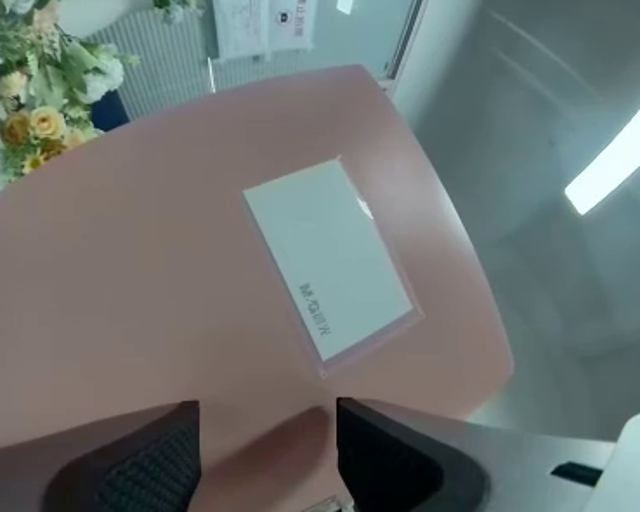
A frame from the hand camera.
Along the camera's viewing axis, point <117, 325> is 7.6 centimeters out.
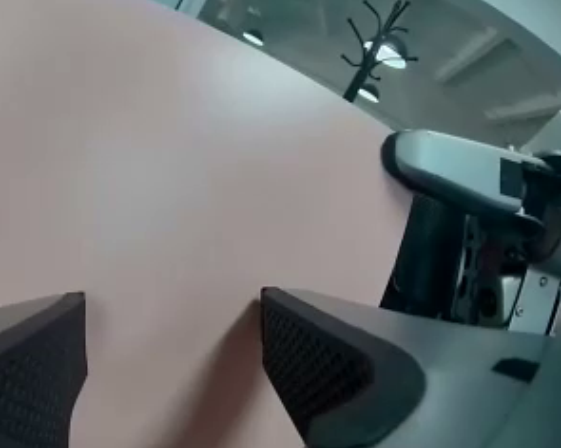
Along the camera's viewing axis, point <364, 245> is 14.1 centimeters out.
